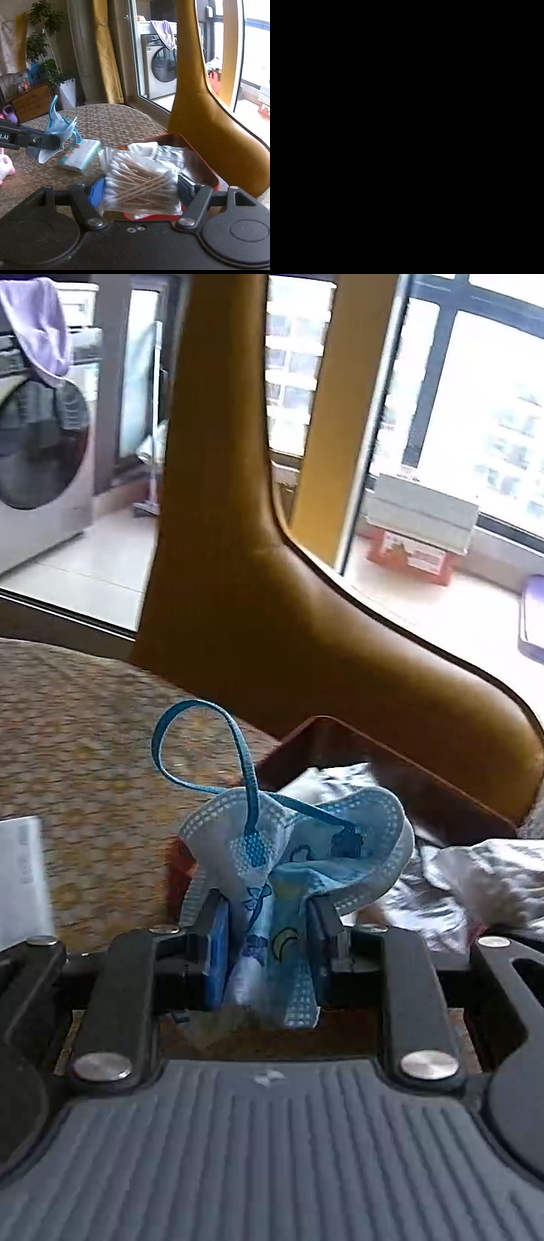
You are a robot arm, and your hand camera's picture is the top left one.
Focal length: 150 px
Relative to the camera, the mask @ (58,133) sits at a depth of 16.3 centimetres.
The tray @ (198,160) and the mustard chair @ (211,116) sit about 36.7 centimetres from each other.
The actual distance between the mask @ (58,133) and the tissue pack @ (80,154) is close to 25.8 centimetres.
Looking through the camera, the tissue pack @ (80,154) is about 40.7 centimetres away.
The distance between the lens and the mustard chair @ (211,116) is 58.9 centimetres.
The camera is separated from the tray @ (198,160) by 30.1 centimetres.
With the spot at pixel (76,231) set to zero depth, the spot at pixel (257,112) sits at 147.6 centimetres.
